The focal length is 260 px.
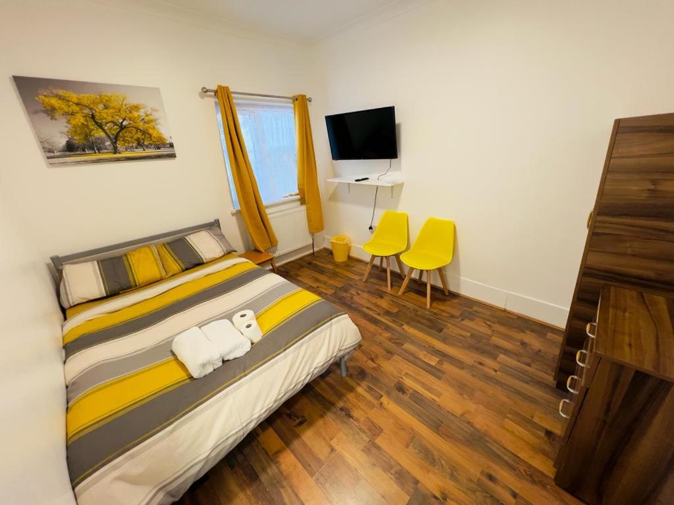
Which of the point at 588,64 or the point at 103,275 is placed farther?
the point at 103,275

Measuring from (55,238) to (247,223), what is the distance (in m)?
1.52

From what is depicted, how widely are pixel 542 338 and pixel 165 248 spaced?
328 centimetres

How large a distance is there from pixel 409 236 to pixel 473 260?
0.71 m

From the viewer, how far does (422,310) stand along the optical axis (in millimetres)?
2508

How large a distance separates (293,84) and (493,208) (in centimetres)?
266

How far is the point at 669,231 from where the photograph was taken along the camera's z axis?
1155 millimetres

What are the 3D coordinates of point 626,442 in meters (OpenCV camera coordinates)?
(1.10, 0.72, 1.00)

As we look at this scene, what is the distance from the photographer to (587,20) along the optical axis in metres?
1.58

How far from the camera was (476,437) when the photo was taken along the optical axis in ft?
4.72

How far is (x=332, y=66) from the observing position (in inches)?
121

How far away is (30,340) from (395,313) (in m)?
2.33

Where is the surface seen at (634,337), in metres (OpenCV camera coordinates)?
(1.16, 0.33, 1.02)

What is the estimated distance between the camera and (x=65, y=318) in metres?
1.93

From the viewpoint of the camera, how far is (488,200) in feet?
7.45

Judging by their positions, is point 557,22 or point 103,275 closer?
point 557,22

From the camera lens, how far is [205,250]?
2510 mm

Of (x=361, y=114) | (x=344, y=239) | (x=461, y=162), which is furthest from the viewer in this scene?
(x=344, y=239)

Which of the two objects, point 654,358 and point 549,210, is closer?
point 654,358

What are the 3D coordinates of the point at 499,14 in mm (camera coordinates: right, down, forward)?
(1152, -1695, 1861)

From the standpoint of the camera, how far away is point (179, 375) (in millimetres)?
1269

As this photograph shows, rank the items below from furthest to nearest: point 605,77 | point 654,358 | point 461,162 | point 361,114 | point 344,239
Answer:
point 344,239
point 361,114
point 461,162
point 605,77
point 654,358

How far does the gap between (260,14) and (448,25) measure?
168cm
